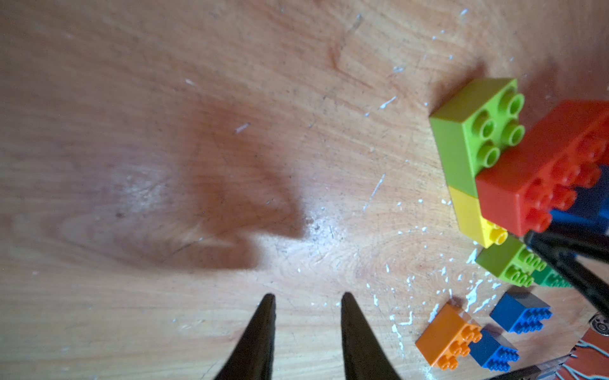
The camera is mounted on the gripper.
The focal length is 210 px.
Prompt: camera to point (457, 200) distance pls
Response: 0.14 metres

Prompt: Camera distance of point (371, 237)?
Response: 0.13 metres

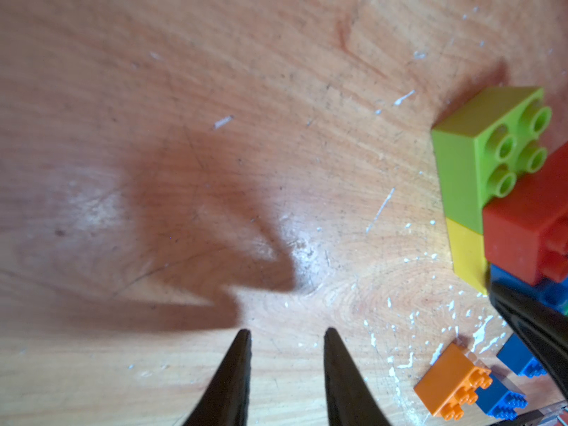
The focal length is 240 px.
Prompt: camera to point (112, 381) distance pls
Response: 0.09 metres

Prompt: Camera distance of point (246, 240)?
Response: 0.09 metres

